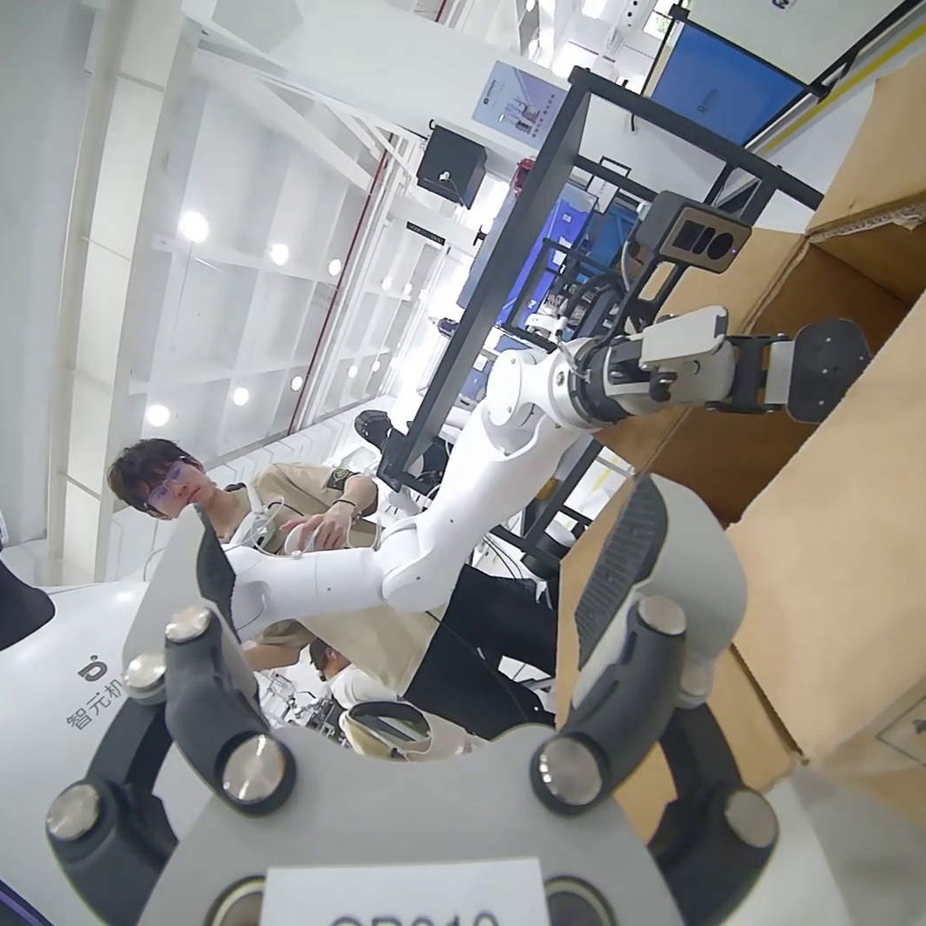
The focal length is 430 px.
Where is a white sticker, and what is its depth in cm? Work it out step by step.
Position in the image: (466, 892)
Edge pixels: (265, 892), (544, 892)
Size in pixels = 544 − 265 = 279 px
Physical size ≈ 3.1 cm
Depth = focal length × physical size / size in pixels = 430 × 3.1 / 279 = 4.8 cm
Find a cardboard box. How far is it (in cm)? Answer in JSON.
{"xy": [868, 538], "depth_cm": 14.0}
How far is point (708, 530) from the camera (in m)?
0.079
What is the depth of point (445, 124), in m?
2.900
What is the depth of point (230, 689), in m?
0.068
